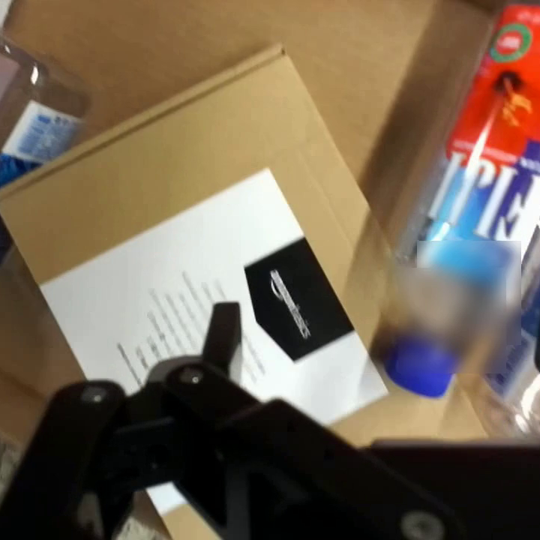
(1) Would turning the camera to the left make the brown cardboard parcel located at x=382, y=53 drift toward the edge of the frame?
Solution: Yes
(2) After mirroring the image left-to-right, would the blue cap located at x=422, y=364 sit to the right or left of the red flower located at x=522, y=103?
Solution: Right
(3) If crop_x is updated from the red flower located at x=522, y=103's center x to the brown cardboard parcel's center x, does the crop move toward the left or right?
Solution: Left
